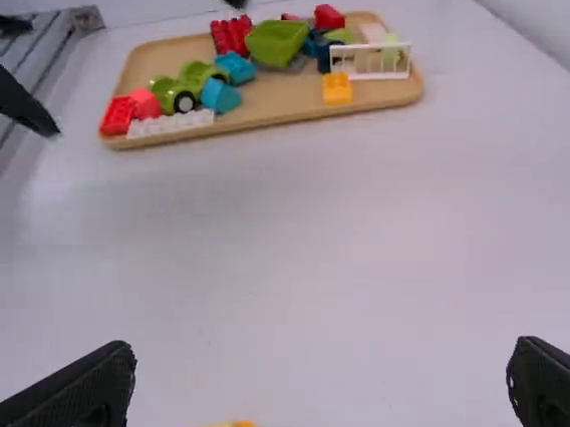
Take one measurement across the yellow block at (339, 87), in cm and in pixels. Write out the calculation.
Physical size ≈ 3.2 cm
Endpoints: (324, 89), (352, 87)
Size in pixels = √((352 - 324)² + (89 - 87)²) = 28 px
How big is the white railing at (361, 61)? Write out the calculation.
Physical size ≈ 9.7 cm
Endpoints: (330, 62), (410, 60)
Size in pixels = √((410 - 330)² + (62 - 60)²) = 80 px
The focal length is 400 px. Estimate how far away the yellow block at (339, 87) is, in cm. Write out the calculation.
Distance from the camera = focal length × physical size / size in pixels = 400 × 3.2 / 28 = 45.7 cm
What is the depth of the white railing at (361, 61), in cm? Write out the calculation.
Distance from the camera = focal length × physical size / size in pixels = 400 × 9.7 / 80 = 48.5 cm
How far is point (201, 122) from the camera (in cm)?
43.3
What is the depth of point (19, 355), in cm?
27.4
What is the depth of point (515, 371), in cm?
9.3
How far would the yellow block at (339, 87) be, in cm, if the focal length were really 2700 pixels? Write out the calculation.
Distance from the camera = focal length × physical size / size in pixels = 2700 × 3.2 / 28 = 308.6 cm
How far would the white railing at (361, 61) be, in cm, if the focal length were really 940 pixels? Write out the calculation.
Distance from the camera = focal length × physical size / size in pixels = 940 × 9.7 / 80 = 114.0 cm
